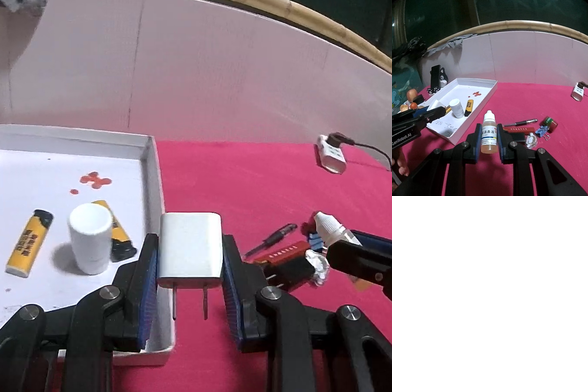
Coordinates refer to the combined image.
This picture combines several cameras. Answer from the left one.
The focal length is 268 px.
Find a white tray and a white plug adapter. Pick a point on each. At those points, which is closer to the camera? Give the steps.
White tray: pixel (69, 137), depth ≈ 35.8 cm
White plug adapter: pixel (190, 250), depth ≈ 10.1 cm
Depths: 10.1 < 35.8
Closer: white plug adapter
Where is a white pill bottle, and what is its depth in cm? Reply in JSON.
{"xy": [89, 239], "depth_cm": 18.8}
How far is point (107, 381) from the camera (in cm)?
4.8
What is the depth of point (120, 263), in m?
0.235
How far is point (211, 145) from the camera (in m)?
0.475
